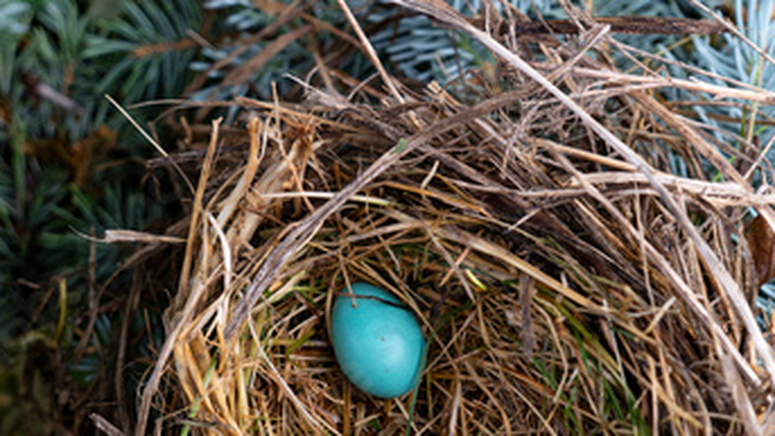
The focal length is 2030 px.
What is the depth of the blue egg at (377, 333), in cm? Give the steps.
Endpoints: (377, 287), (377, 398)
Actual size ≈ 2.3 cm
Size in pixels = 398 − 287 = 111 px
Depth = focal length × actual size ÷ size in pixels = 2030 × 2.3 ÷ 111 = 42.1 cm
